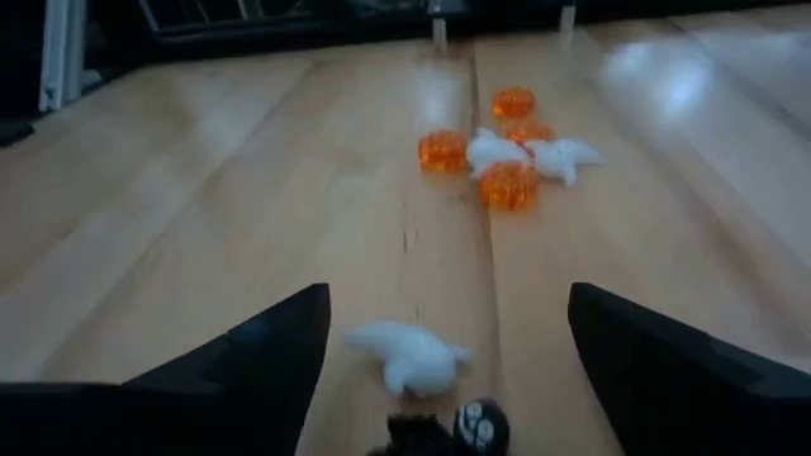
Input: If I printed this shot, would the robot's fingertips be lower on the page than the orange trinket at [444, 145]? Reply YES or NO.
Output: YES
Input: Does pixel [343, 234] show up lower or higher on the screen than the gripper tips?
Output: higher
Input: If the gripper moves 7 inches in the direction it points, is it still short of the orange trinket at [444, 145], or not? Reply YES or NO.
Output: NO
